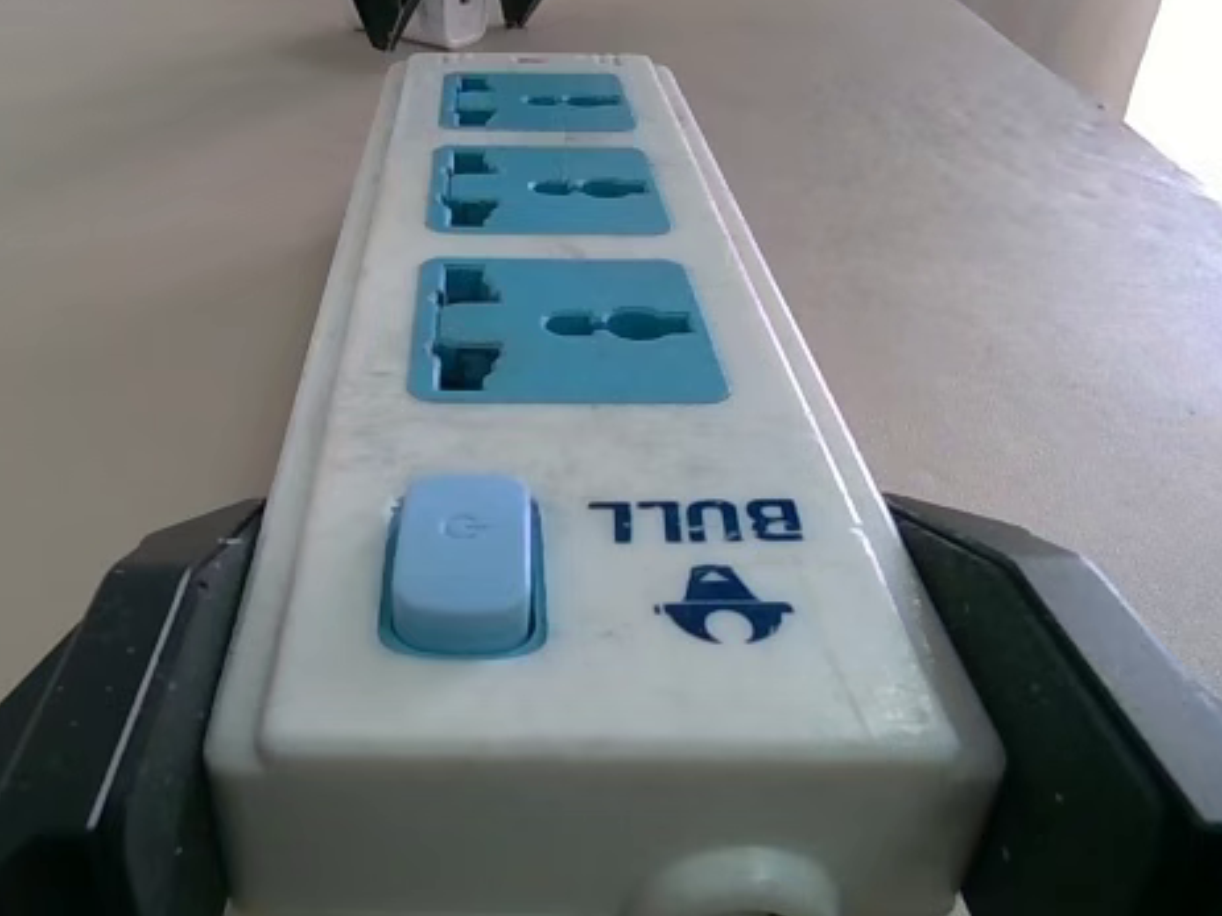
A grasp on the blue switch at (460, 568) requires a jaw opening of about 0.012 metres.
